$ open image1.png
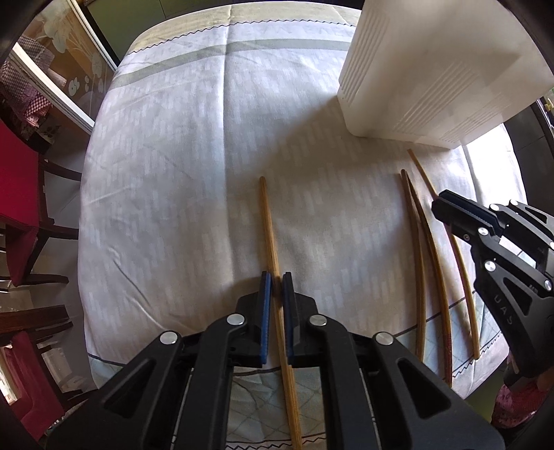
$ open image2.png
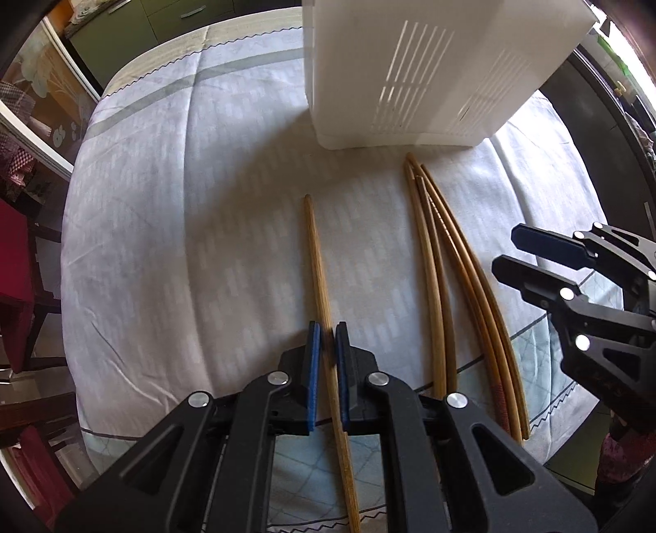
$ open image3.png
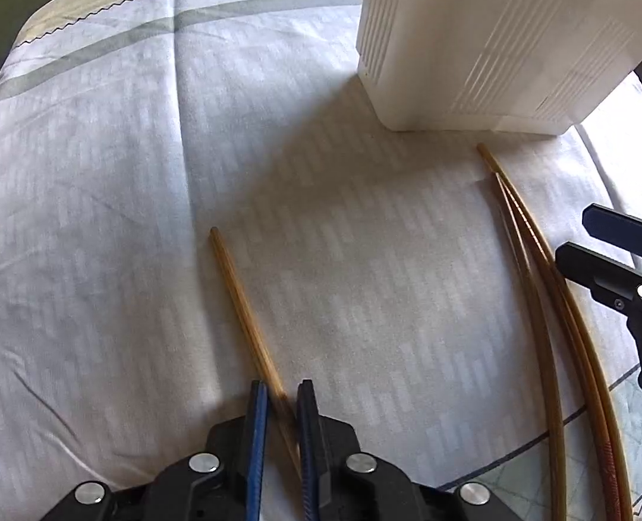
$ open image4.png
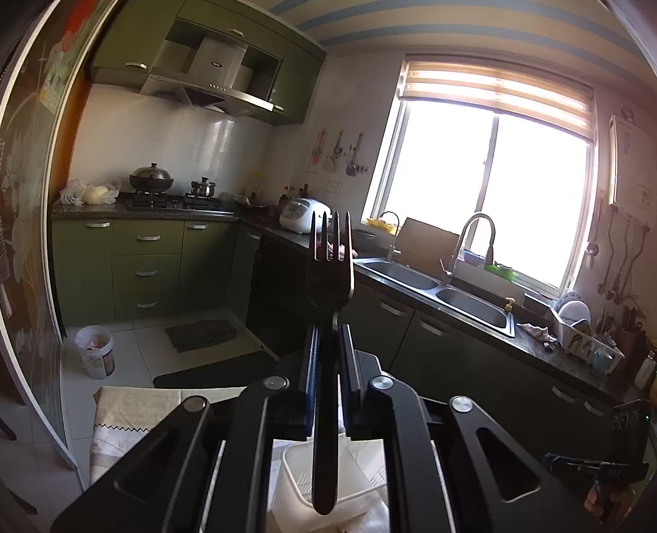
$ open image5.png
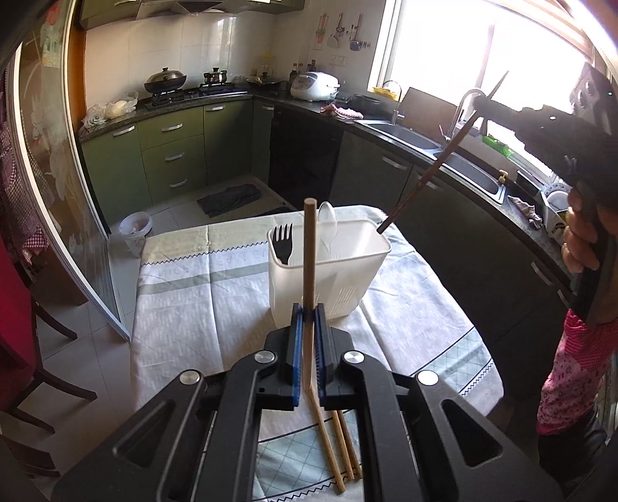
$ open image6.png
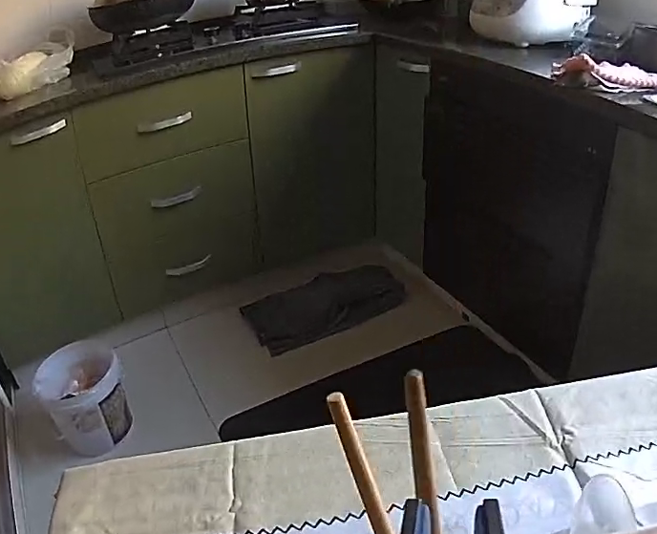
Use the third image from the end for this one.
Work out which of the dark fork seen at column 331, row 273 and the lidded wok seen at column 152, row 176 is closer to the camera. The dark fork, I think.
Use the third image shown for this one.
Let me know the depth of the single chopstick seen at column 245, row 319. That's 0.131m.
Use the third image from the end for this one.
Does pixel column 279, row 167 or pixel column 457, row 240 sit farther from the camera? Pixel column 279, row 167 is the farther one.
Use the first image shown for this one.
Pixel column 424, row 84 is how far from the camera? Its depth is about 0.074m.
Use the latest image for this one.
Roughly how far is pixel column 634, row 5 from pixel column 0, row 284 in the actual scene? approx 1.896m
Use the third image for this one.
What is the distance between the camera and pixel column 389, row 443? It's 0.121m away.
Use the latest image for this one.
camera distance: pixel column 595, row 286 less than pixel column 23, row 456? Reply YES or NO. YES
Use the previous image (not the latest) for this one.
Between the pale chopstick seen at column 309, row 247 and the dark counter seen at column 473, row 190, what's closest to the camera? Should be the pale chopstick.
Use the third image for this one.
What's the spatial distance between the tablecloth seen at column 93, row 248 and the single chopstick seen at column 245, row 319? It comes to 0.074m.
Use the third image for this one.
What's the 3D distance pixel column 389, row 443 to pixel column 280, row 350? 0.054m
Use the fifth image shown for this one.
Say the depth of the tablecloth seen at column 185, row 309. Roughly 0.347m.
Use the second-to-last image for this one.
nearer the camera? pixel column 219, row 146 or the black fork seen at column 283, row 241 Pretty sure it's the black fork seen at column 283, row 241.
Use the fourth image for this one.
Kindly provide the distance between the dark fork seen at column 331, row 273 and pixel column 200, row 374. About 1.422m apart.
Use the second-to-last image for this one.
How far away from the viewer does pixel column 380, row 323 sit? Approximately 0.380m.
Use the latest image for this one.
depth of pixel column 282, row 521 That's 0.368m.
